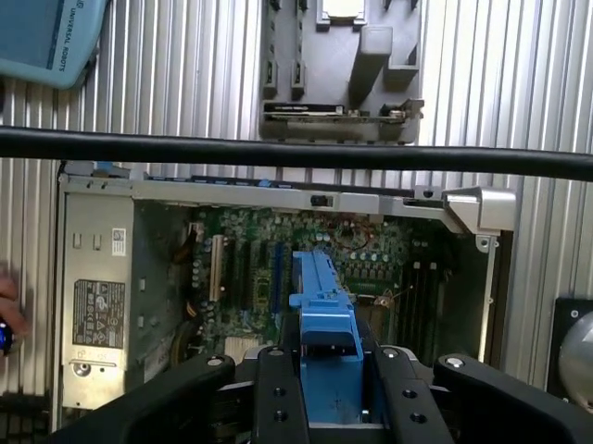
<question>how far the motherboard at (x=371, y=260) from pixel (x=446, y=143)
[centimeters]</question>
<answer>18.3 cm.</answer>
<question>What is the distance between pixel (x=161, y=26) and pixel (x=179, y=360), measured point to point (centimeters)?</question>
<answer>43.3 cm.</answer>
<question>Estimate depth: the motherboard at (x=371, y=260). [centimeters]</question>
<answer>47.5 cm.</answer>
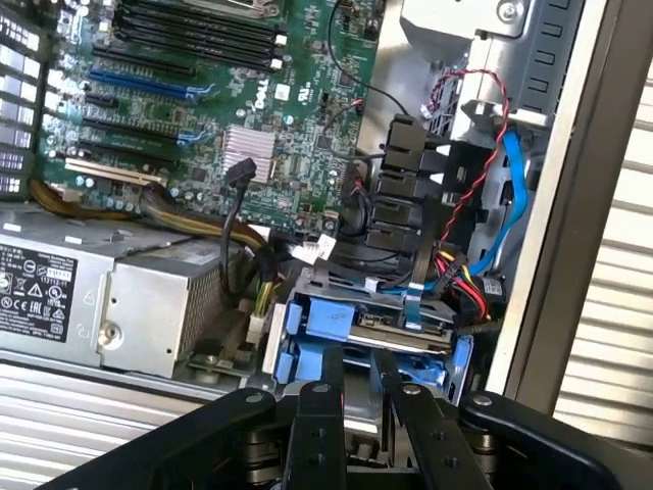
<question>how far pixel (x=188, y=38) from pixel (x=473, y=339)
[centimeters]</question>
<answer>34.4 cm.</answer>
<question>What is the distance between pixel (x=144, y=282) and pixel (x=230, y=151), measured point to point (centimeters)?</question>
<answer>17.1 cm.</answer>
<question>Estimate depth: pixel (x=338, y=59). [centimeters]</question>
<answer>36.2 cm.</answer>
